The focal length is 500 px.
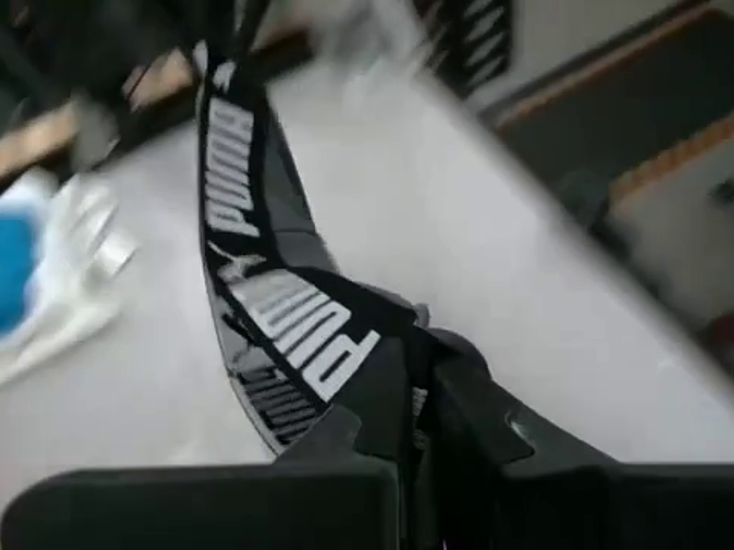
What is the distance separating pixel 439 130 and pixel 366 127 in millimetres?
93

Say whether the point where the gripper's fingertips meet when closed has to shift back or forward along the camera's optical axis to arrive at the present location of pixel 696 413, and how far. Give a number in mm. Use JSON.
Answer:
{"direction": "forward", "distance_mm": 278}

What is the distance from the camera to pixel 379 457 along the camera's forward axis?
6.0 centimetres

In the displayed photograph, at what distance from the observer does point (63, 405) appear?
0.51 m

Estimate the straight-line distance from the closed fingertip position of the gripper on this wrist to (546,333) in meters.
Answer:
0.37

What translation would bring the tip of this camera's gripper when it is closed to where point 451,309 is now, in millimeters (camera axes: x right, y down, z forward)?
(70, 12, 362)

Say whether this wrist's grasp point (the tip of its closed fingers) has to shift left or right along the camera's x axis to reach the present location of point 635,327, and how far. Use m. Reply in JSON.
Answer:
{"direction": "right", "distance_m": 0.225}

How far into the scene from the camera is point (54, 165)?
707 mm

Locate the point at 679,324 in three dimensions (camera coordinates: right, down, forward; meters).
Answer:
(0.270, 0.043, 0.423)

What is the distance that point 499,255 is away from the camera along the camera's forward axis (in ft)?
1.59

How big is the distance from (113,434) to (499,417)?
0.50 meters

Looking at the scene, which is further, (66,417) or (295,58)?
(295,58)

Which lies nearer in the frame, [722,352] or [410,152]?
[722,352]

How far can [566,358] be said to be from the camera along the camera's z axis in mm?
431

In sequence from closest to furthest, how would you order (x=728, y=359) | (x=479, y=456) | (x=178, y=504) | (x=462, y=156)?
(x=178, y=504)
(x=479, y=456)
(x=728, y=359)
(x=462, y=156)

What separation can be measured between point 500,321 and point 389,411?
1.320ft

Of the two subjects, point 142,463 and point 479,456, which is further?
point 142,463

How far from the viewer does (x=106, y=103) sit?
630mm

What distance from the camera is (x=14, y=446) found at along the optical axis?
49.2cm

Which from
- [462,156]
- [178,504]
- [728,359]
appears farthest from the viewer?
[462,156]

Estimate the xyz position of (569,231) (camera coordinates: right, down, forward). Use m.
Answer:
(0.197, -0.042, 0.480)

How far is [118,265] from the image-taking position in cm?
58.3

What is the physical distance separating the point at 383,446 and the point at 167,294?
0.54 m

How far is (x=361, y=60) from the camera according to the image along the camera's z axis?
26.15 inches

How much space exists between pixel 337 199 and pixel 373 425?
510 millimetres

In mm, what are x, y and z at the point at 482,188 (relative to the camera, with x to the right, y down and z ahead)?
(123, -92, 528)

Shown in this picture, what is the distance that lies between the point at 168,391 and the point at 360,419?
0.47 m
